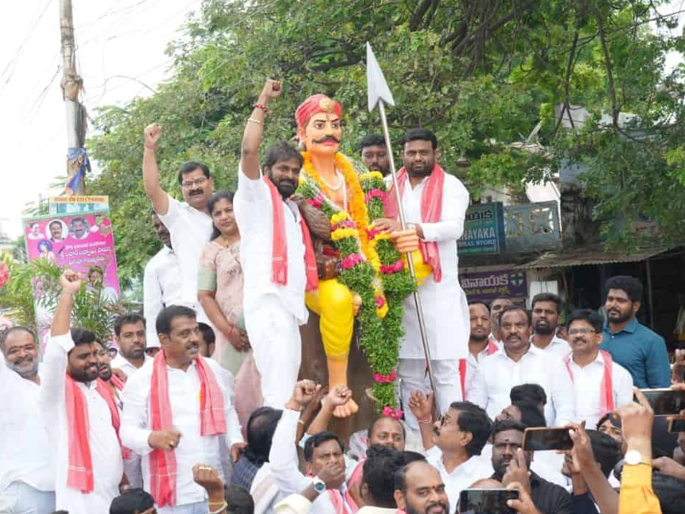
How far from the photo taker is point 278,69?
1298 cm

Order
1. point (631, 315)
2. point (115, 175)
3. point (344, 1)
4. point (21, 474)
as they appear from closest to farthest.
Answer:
point (21, 474)
point (631, 315)
point (344, 1)
point (115, 175)

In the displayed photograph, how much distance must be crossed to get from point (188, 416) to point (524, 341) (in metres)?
2.46

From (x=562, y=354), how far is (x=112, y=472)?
3.05 m

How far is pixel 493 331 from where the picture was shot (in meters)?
8.43

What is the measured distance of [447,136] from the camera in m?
12.1

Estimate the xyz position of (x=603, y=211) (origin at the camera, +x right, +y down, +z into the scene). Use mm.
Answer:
(3083, -542, 12543)

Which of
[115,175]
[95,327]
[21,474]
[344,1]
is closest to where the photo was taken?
[21,474]

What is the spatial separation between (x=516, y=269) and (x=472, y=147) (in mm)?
4880

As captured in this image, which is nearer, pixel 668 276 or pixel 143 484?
pixel 143 484

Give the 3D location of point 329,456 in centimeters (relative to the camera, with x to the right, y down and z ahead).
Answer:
(-6, 98, 516)

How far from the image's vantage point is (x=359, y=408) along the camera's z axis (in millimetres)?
7257

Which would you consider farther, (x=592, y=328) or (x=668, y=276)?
(x=668, y=276)

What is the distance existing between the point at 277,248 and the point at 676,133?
6441 millimetres

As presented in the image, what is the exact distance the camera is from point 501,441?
4.93 metres

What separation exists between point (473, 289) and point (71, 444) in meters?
14.1

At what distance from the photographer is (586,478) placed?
4182 mm

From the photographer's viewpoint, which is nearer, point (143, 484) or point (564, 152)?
point (143, 484)

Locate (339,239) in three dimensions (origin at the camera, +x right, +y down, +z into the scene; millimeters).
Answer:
(-19, -114, 6820)

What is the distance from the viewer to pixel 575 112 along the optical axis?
21.3 metres

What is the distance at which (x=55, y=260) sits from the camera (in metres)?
10.4

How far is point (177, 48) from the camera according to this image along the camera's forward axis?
1466 centimetres

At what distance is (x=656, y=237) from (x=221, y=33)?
23.3ft
